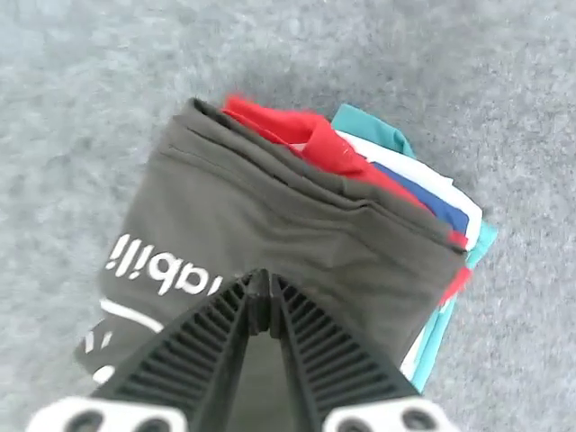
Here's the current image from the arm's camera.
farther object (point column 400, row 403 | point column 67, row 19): point column 67, row 19
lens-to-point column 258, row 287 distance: 121 mm
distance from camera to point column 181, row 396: 82 mm
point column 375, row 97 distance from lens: 269 mm
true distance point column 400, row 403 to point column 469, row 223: 181 mm
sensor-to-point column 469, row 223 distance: 235 mm
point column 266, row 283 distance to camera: 125 mm
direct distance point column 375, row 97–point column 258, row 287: 189 mm
